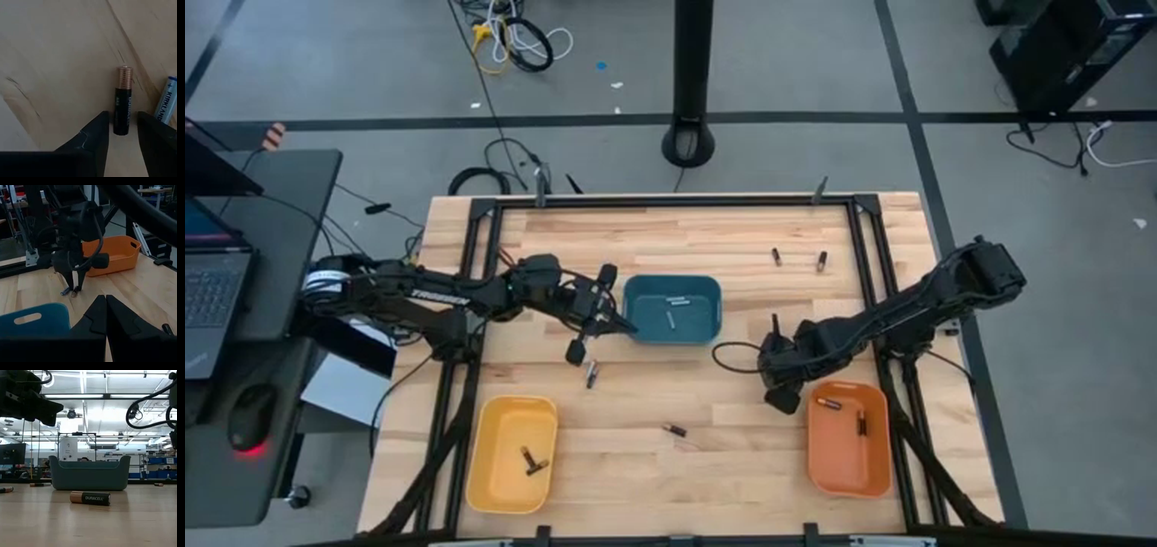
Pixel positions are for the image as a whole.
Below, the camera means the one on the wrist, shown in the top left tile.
tool tip to the blue-and-white battery @ x=167, y=100	3.1 centimetres
